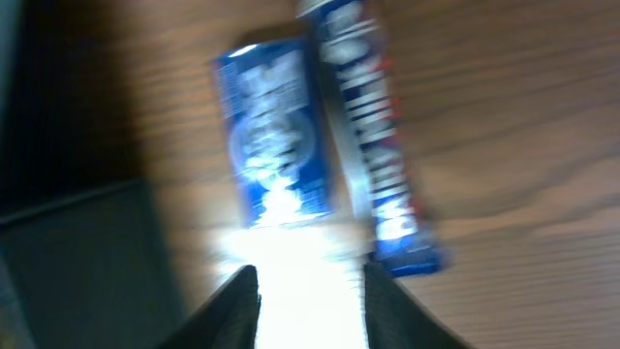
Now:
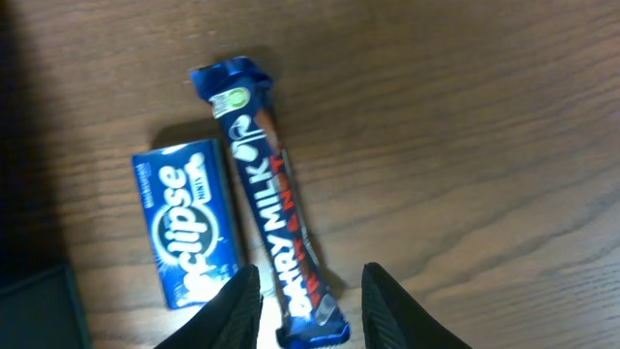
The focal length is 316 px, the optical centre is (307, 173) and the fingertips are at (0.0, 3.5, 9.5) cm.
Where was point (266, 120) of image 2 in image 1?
[378, 10]
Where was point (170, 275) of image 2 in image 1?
[248, 193]
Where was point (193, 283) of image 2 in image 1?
[272, 201]
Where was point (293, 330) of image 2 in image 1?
[380, 255]
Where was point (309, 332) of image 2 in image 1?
[399, 258]
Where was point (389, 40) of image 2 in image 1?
out of view
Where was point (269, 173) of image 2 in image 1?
[379, 72]
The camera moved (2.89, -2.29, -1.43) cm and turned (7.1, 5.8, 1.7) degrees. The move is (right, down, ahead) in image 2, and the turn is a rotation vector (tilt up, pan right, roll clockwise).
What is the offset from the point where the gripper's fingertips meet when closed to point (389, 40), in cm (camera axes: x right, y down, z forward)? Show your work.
In image 1: out of view, so can't triangulate
Depth ≈ 16.7 cm
Right of the camera = (x - centre x) · depth / focal length = (389 - 307) · 16.7 / 316 = 4.3 cm
Down from the camera = (y - centre y) · depth / focal length = (40 - 173) · 16.7 / 316 = -7.0 cm
Offset = (right, down, depth) - fingertips = (4.3, -7.0, 16.7) - (0.0, 3.5, 9.5) = (4.3, -10.5, 7.2) cm
Between the fingers? no
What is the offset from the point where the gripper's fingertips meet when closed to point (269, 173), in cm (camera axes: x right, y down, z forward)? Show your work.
In image 1: (379, 72)
Lens distortion: small
Corrected for the turn = (379, 72) rotated by (-7.1, -5.8, -1.7) degrees = (342, 114)
Disparity in x = 342 - 269 = 73 px
Pixels from centre = 342 - 307 = 35 px
Depth = (focal length · move right - pixels from centre · move ahead) / disparity = (316 · 2.89 - 35 · (-1.43)) / 73 = (913.24 - (-50.05)) / 73 = 963.29 / 73 = 13.2 cm
Right of the camera = (x - centre x) · depth / focal length = (269 - 307) · 13.2 / 316 = -1.6 cm
Down from the camera = (y - centre y) · depth / focal length = (173 - 173) · 13.2 / 316 = 0.0 cm
Offset = (right, down, depth) - fingertips = (-1.6, 0.0, 13.2) - (0.0, 3.5, 9.5) = (-1.6, -3.5, 3.7) cm
Between the fingers? no
